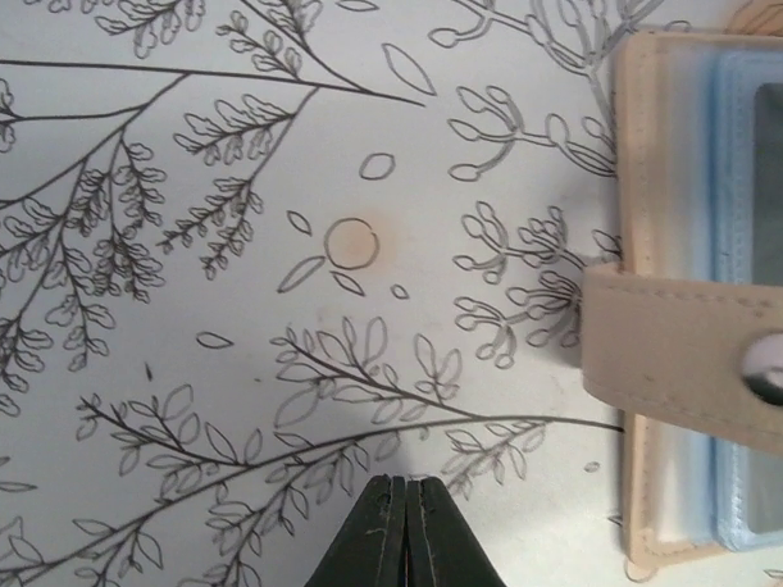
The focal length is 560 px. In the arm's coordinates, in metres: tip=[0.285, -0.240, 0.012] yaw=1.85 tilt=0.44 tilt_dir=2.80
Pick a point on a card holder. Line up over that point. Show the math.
Card holder: pixel (673, 321)
Where the gripper would land: (400, 492)
Offset right in the image ≈ 0.034 m
Offset up in the image ≈ 0.033 m
Image right, in the arm's axes = (cos(yaw), sin(yaw)) = (cos(1.85), sin(1.85)) = (-0.276, 0.961)
Image up, in the arm's axes = (-sin(yaw), cos(yaw)) = (-0.961, -0.276)
Move = offset right * image right + offset up * image up = 0.034 * (-0.276, 0.961) + 0.033 * (-0.961, -0.276) = (-0.041, 0.024) m
Target = tip + move = (0.285, -0.240) + (-0.041, 0.024) = (0.244, -0.216) m
Distance to move = sqrt((-0.041)^2 + 0.024^2) = 0.048 m
Lined up already (within 0.02 m)? 0.048 >= 0.02, so no
